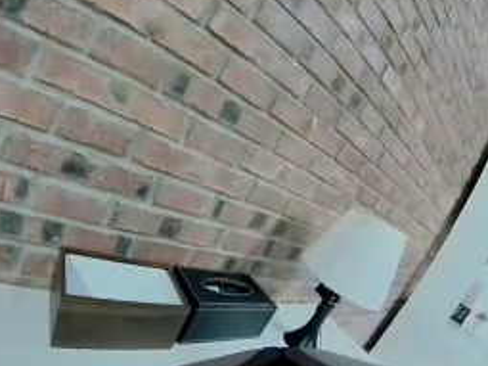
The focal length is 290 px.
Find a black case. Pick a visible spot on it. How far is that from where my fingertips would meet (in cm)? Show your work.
Where the fingertips would meet: pixel (295, 334), depth ≈ 11.0 cm
Black case: pixel (219, 315), depth ≈ 50.6 cm
Forward = object depth - fingertip depth = 50.6 - 11.0 = 39.6 cm
Right of the fingertips ≈ -11.2 cm
Down from the fingertips ≈ 15.7 cm
Total distance = √(forward² + right² + down²) = √(39.6² + (-11.2)² + 15.7²) = 44.0 cm
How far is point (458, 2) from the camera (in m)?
0.763
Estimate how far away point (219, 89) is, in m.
0.465
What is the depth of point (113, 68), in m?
0.356
